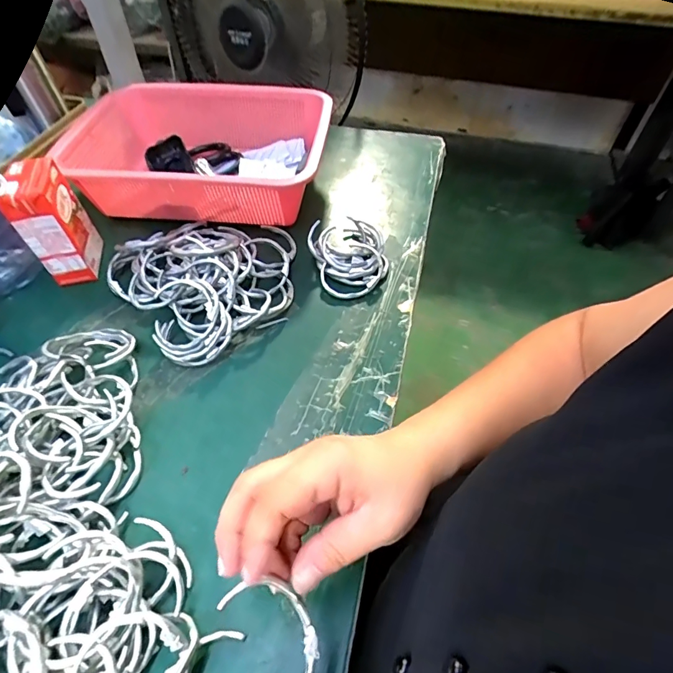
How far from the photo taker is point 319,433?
13.65 inches

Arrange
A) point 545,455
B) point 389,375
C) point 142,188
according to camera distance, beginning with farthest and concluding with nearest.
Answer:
point 142,188
point 389,375
point 545,455

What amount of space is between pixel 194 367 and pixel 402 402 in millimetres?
847

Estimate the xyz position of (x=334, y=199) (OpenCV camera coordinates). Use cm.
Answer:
(-0.3, -17.5, 54.2)

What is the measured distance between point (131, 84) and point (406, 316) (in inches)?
18.98

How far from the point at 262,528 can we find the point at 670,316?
0.713 feet

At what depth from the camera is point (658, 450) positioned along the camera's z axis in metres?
0.164

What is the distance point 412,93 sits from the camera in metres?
1.823

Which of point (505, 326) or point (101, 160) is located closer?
point (101, 160)

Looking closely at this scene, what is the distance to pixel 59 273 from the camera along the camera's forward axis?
43.9cm

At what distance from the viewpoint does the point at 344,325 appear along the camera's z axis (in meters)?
0.418

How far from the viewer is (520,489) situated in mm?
198

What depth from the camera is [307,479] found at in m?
0.217

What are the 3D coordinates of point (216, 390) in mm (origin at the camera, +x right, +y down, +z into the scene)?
(-104, 47, 369)

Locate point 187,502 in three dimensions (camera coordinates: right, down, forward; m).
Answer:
(-0.111, 0.123, 0.314)

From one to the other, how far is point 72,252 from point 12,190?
0.230 ft

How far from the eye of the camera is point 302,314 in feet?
1.397

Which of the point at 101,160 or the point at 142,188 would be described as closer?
the point at 142,188

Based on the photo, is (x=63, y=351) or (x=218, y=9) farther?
(x=218, y=9)

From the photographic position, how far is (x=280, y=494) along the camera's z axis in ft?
0.701

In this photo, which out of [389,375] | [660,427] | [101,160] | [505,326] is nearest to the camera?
[660,427]

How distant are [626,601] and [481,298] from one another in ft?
4.612
